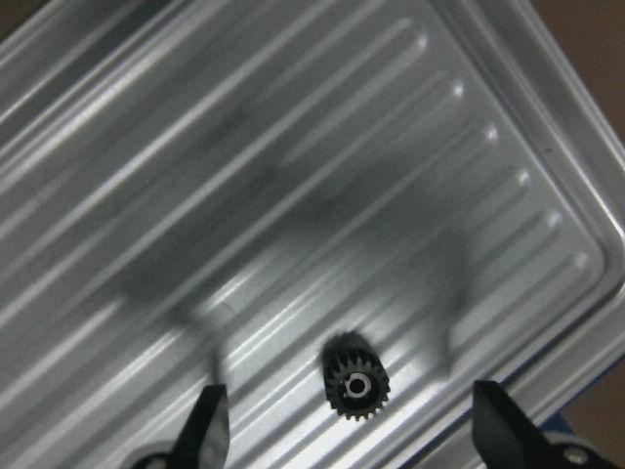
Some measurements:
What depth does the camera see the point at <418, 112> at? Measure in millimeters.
148

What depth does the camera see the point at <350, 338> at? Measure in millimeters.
156

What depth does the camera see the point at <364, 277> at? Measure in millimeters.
153

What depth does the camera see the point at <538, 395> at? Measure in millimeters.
161

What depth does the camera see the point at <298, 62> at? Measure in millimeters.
142

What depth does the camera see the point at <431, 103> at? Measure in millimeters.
148

